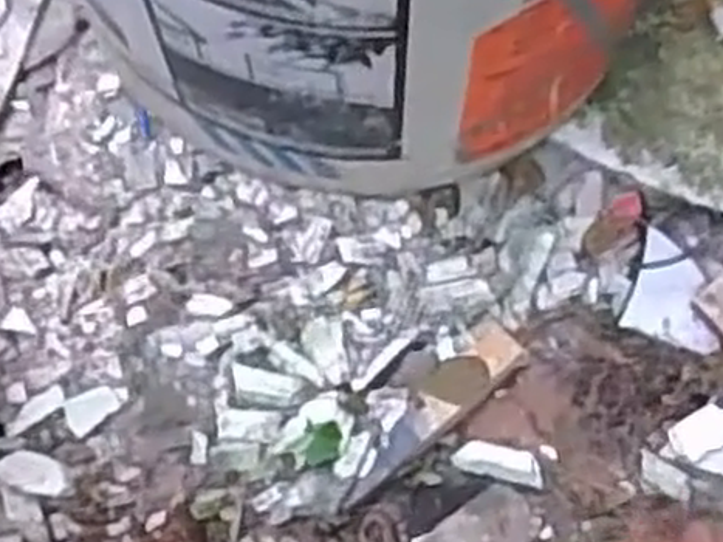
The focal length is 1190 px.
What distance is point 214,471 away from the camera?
51.1 cm

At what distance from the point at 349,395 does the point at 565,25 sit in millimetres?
183

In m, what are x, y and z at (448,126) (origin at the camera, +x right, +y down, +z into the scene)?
(0.035, -0.058, 0.485)

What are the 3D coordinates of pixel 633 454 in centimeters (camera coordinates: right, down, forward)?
(12.4, 8.3, 52.7)

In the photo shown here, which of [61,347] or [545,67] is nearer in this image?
[545,67]

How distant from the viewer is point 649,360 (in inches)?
20.80

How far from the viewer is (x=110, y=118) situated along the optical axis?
1.882 feet

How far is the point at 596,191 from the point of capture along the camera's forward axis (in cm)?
55.4

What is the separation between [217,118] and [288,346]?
4.03 inches

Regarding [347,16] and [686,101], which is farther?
[686,101]

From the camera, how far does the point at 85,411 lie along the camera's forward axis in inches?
20.54

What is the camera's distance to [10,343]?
0.547m

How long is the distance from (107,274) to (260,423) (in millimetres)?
101

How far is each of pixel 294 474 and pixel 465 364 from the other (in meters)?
0.091

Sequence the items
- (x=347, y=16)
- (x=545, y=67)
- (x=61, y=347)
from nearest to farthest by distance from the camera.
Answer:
(x=347, y=16) < (x=545, y=67) < (x=61, y=347)

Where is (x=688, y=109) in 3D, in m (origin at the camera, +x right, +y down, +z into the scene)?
(0.155, -0.077, 0.560)

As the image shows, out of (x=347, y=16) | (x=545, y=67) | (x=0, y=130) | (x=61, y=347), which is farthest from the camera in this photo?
(x=0, y=130)

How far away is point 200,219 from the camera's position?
54.8 cm

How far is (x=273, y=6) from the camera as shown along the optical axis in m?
0.408

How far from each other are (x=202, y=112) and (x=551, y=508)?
0.750 feet

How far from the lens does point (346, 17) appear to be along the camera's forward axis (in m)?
0.407

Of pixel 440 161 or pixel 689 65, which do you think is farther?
pixel 689 65

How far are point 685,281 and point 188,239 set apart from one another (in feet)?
0.756
